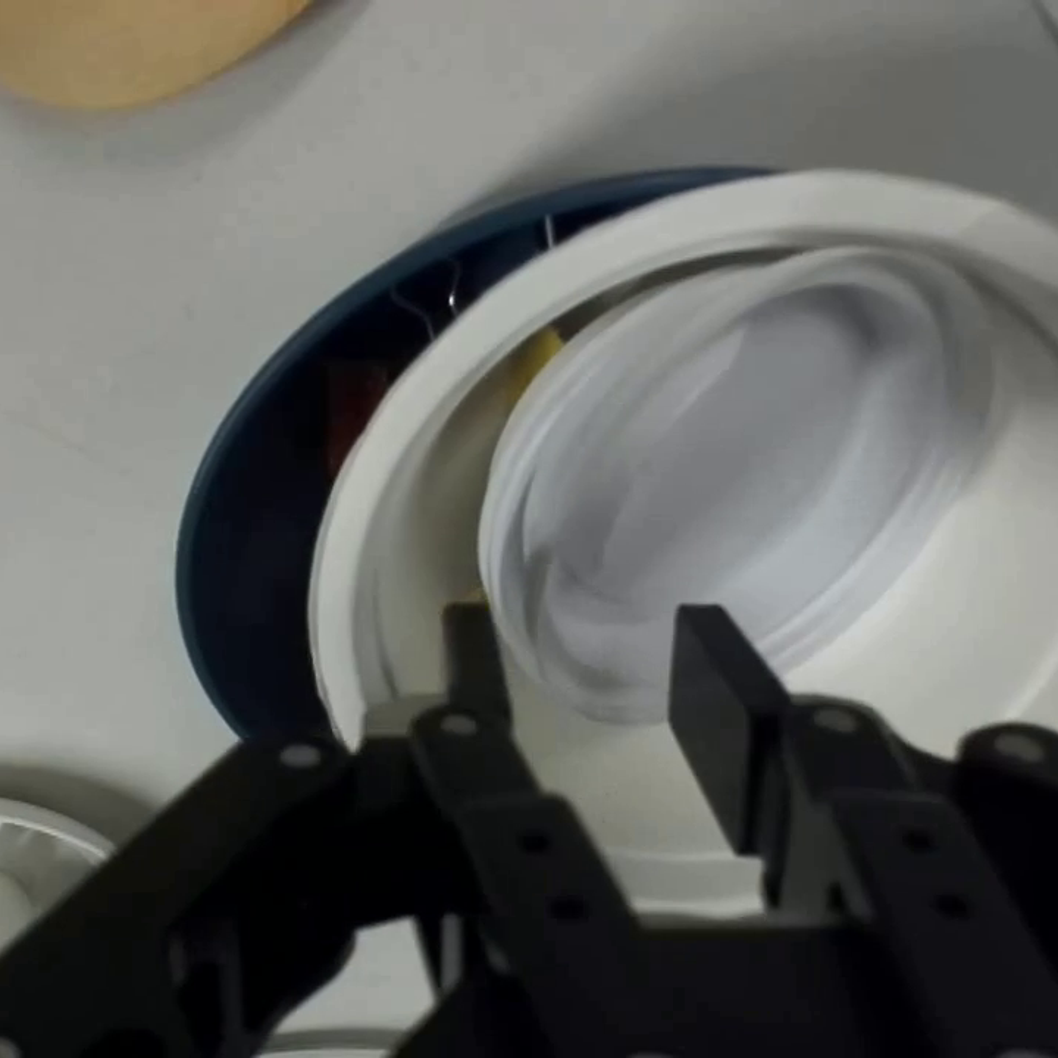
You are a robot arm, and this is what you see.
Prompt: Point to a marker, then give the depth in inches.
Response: Not in view.

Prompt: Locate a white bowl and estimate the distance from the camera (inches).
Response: (1024,616), 8 inches

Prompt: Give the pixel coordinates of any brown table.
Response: Brown table not found.

